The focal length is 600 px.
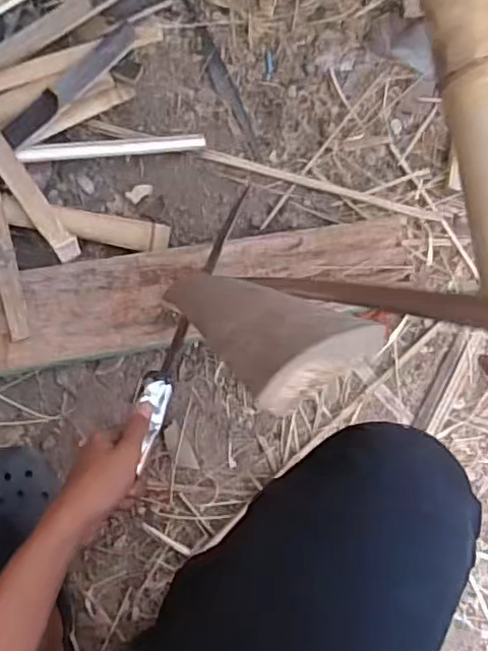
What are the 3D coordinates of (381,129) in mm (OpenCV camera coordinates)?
(182, -260, 861)

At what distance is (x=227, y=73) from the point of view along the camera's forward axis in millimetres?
811

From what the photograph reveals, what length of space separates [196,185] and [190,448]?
0.34m

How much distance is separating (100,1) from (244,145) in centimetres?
23.7

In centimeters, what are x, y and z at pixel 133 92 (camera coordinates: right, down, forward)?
(-13.9, -27.8, 75.4)

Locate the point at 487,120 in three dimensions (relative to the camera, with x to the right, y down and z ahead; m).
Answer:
(0.183, -0.152, 0.491)

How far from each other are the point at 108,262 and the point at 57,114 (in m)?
0.18

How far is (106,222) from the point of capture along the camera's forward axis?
2.351ft

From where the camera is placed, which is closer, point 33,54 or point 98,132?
point 33,54

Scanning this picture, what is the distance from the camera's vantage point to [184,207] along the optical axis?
78.8 cm

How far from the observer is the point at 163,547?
2.308 ft

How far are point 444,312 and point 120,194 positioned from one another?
23.35 inches

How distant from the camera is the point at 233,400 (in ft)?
2.47

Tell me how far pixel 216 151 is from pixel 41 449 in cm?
44.2

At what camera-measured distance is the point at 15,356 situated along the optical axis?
2.137 feet

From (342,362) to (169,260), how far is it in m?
0.54

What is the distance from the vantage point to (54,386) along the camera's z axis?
2.328 feet

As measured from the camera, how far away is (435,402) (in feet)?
2.69

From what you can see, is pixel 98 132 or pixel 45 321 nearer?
pixel 45 321

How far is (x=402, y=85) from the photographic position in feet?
2.84
